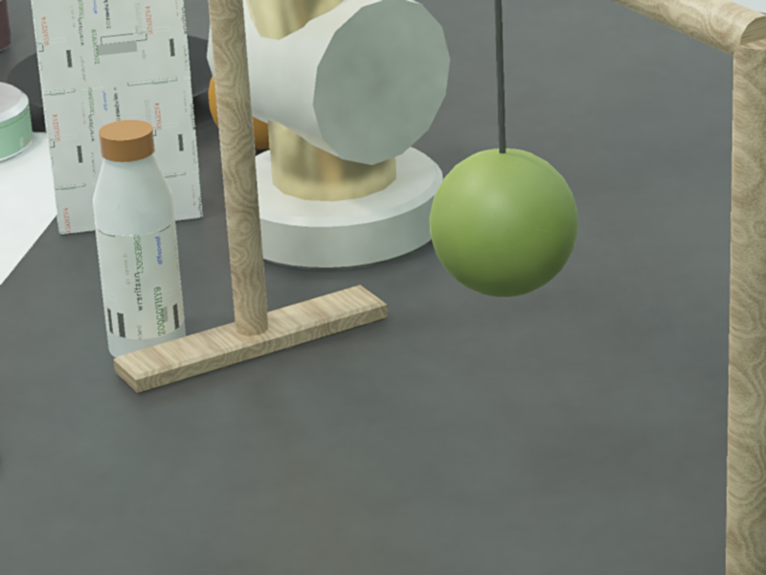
(1) Tell me the distance from the viewpoint to the bottle at <136, 241>. [m]
Solution: around 1.34 meters
(2) how far away is the ball at <504, 222> from the camera in this shot
[m]
Solution: around 1.06 meters
(3) Need to know the nearer one: the spot at pixel <181, 132> or the spot at pixel <713, 493>.
Solution: the spot at pixel <713, 493>
(4) I want to know how far the spot at pixel <553, 439> is from the camera. [m]
Solution: around 1.27 meters
(5) need distance the ball at <504, 222> to the bottle at <136, 241>
[m]
Solution: around 0.34 meters
(6) How far away does the spot at pixel <186, 52> sit from the point where this was shot, in m?
Solution: around 1.50 meters
(7) Need depth of the spot at pixel <263, 241> from the camera. [m]
Solution: around 1.48 meters
